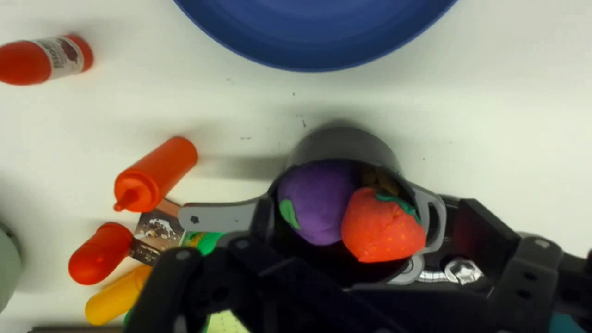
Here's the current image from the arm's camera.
Which direction should a lid resting on the red squeeze bottle at (144,183) be shifted in the image to cover the orange plushie instead, left or right?
Answer:
right
Rotate this picture by 180°. Which side is the orange plushie on relative to the red squeeze bottle at (144,183), right or left?
Answer:
left
